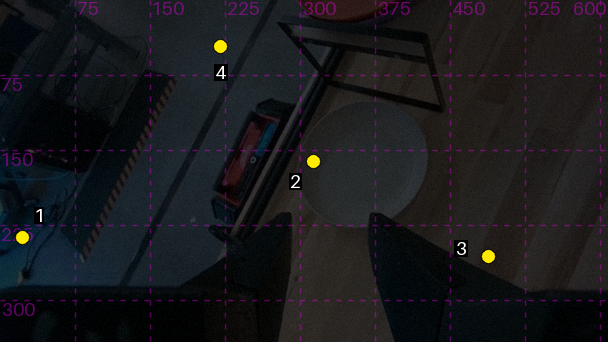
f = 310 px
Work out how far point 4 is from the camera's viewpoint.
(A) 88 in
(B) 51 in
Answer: A
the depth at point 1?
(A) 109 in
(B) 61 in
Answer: A
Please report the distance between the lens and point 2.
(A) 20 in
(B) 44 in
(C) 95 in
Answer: A
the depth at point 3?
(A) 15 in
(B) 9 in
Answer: A
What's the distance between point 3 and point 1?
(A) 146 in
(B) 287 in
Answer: A
